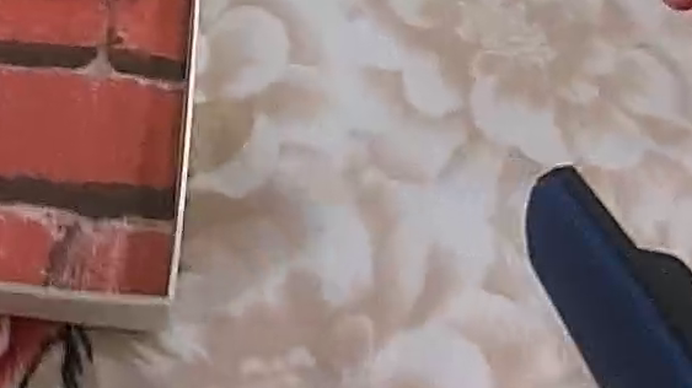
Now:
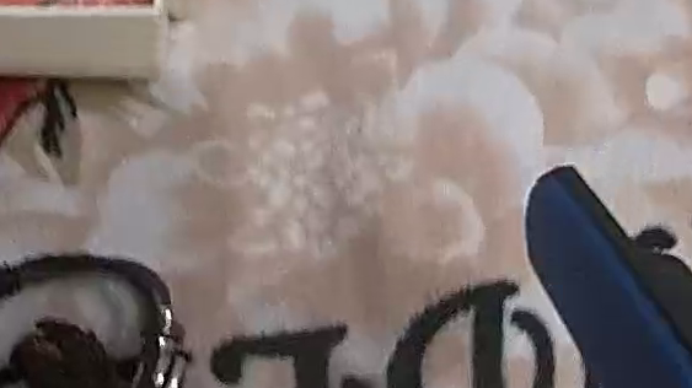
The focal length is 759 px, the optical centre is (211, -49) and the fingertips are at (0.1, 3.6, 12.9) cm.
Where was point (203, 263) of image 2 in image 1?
out of view
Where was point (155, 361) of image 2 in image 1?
out of view
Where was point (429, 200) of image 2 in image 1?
out of view
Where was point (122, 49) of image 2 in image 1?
[136, 315]
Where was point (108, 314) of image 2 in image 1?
out of view
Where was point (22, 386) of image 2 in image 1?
out of view
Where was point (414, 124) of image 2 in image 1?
out of view
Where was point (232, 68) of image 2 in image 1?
[231, 320]
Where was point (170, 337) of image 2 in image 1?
out of view
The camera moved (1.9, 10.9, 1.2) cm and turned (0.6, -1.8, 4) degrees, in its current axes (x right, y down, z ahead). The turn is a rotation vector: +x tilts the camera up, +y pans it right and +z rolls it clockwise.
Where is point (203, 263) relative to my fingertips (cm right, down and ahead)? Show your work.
In image 1: out of view, so can't triangulate
Depth by eye ≈ 20.6 cm
Right of the camera ≈ -0.2 cm
Down from the camera ≈ 9.0 cm
Offset = (right, down, depth) - fingertips = (-0.2, 9.0, 20.6) - (0.1, 3.6, 12.9) = (-0.3, 5.4, 7.7) cm
Is that point where the fingertips would close? no
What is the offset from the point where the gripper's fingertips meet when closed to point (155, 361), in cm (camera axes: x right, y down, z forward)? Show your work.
In image 1: out of view, so can't triangulate
Depth by eye ≈ 16.8 cm
Right of the camera ≈ -1.4 cm
Down from the camera ≈ 10.2 cm
Offset = (right, down, depth) - fingertips = (-1.4, 10.2, 16.8) - (0.1, 3.6, 12.9) = (-1.5, 6.6, 3.9) cm
Is that point where the fingertips would close? no
